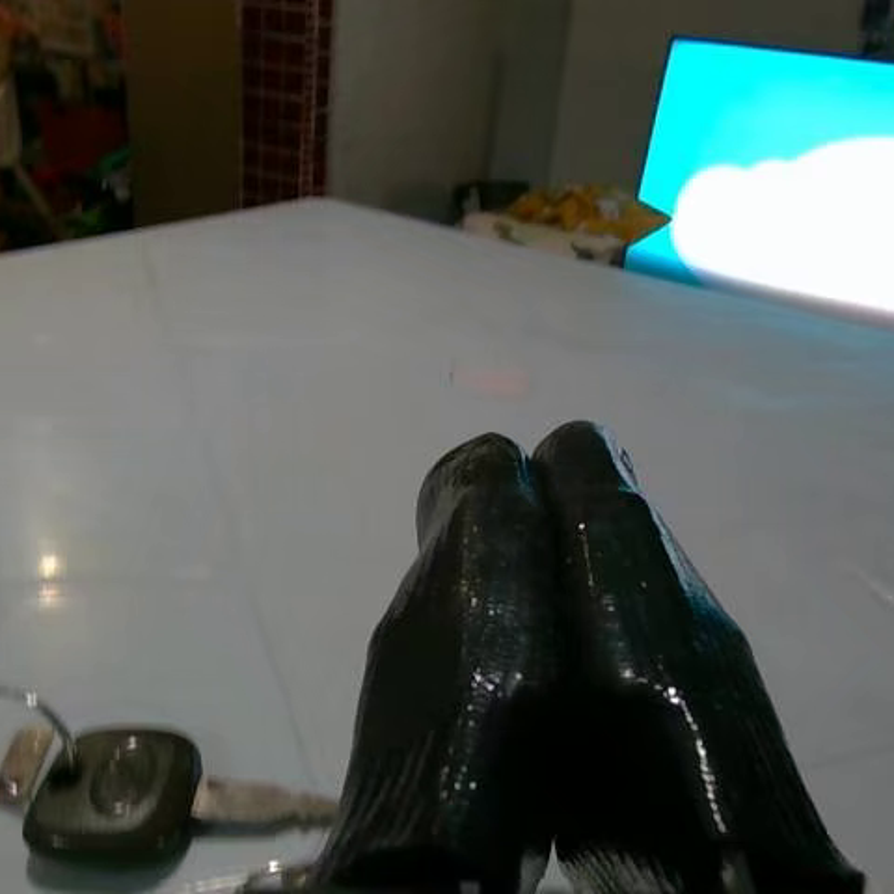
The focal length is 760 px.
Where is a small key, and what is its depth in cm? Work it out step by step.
Pixel: (127, 805)
Endpoints: (36, 796), (310, 796)
Span in pixels = 310 − 36 = 274 px
Physical span ≈ 6.2 cm
Depth = focal length × physical span / span in pixels = 760 × 6.2 / 274 = 17.2 cm
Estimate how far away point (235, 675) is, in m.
0.218
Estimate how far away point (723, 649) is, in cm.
6.2
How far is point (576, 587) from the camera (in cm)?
6.5
